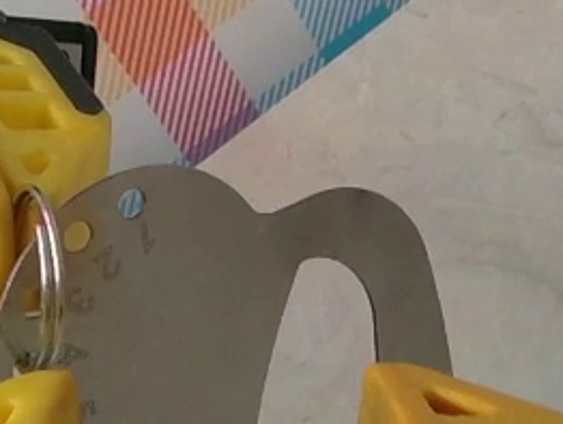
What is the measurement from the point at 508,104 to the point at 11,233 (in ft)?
1.835

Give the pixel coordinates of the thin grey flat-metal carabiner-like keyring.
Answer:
(213, 319)

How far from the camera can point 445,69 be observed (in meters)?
0.696

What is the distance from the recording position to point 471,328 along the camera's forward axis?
0.497 metres

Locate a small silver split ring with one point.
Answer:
(37,261)

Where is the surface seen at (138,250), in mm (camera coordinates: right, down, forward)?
(-19, 5, 114)

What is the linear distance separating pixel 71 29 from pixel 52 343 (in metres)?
0.112

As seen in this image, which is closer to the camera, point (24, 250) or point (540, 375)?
point (24, 250)

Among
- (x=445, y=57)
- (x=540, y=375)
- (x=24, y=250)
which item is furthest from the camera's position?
(x=445, y=57)

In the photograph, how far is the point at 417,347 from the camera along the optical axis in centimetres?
12.9

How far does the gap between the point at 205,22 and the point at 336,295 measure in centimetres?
33.8

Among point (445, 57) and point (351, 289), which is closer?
point (351, 289)

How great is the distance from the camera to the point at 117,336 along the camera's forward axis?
0.365 ft

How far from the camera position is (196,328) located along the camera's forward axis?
12.0cm

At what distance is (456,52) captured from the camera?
70.6cm

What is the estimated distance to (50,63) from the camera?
0.496 ft

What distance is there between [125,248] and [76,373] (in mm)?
17

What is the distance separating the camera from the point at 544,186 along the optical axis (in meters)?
0.548

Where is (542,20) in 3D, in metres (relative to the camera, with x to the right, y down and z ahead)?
(0.208, -0.153, 0.680)
